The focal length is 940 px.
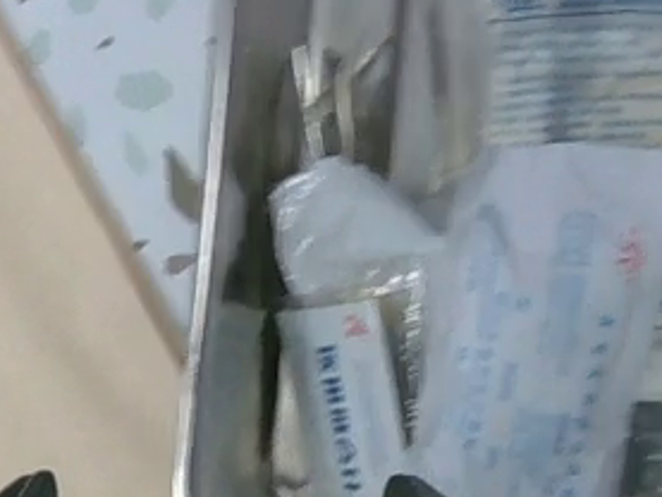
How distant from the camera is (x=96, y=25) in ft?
1.03

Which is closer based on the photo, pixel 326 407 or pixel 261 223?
pixel 326 407

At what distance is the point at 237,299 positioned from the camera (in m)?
0.26

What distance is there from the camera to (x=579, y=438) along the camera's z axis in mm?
225

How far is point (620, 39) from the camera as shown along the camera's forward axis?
9.65 inches

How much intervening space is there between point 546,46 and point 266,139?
76mm

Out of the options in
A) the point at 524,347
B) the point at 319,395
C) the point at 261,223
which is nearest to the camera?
the point at 524,347

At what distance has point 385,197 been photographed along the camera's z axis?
0.798 feet

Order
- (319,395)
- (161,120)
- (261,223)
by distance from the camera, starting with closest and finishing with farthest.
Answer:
(319,395), (261,223), (161,120)

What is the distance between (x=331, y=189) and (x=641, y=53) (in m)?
0.08

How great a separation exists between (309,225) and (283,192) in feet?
0.04

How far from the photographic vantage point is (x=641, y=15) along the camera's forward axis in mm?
245

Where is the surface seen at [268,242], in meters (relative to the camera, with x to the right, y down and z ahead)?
(-0.018, -0.001, 0.275)

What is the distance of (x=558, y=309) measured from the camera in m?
0.23

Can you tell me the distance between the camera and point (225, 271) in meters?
0.25

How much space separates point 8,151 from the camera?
0.32m

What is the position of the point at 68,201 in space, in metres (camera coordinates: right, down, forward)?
(-0.088, -0.016, 0.312)

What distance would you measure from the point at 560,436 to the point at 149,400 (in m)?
0.13

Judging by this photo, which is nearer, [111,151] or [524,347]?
[524,347]

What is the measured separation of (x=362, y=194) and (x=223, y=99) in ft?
0.14

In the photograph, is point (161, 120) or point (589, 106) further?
point (161, 120)

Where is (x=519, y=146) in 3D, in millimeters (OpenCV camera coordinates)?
(46, -24, 246)

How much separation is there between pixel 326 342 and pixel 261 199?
47mm
